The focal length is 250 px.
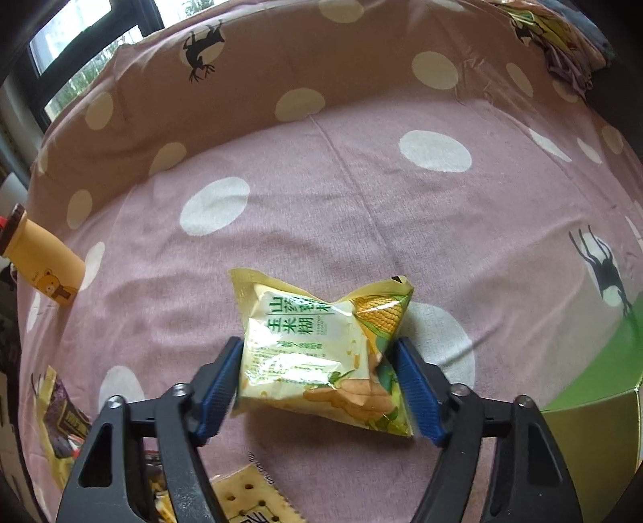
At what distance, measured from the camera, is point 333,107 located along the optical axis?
0.830 feet

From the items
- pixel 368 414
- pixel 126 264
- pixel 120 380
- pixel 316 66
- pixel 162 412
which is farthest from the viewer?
pixel 316 66

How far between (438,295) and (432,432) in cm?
7.9

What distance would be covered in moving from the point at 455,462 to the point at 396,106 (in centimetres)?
31.5

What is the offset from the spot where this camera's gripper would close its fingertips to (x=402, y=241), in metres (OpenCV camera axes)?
(0.049, -0.057, 0.015)

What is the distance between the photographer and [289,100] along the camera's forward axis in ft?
0.870

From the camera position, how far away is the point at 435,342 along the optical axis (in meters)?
0.112

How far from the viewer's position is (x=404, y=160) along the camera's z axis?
181 mm

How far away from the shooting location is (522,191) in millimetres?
147

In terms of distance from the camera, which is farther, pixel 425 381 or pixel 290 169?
pixel 290 169

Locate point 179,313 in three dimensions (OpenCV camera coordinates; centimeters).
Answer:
(-9.4, 2.5, 14.6)

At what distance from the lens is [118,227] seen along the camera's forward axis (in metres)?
0.212

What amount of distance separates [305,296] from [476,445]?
0.092 meters

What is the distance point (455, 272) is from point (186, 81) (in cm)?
37.8

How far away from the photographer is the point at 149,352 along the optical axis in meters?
0.135

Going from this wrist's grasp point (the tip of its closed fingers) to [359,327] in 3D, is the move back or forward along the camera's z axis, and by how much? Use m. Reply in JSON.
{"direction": "back", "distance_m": 0.028}

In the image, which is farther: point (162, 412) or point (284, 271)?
point (284, 271)

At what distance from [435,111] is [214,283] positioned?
0.287 meters

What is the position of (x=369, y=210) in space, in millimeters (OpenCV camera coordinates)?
(33, -43, 160)

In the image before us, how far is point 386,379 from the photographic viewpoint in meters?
0.093

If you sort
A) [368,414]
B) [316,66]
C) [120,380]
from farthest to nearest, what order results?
[316,66] → [120,380] → [368,414]

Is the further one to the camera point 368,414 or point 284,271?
point 284,271

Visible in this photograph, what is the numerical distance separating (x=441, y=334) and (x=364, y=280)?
0.052m

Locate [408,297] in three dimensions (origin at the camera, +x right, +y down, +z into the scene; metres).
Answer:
(0.041, 0.010, 0.108)

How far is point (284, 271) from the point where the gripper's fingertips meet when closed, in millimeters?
48

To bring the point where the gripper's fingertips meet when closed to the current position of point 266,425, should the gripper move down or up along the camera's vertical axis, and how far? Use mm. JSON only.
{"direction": "down", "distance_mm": 39}

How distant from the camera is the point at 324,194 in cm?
17.5
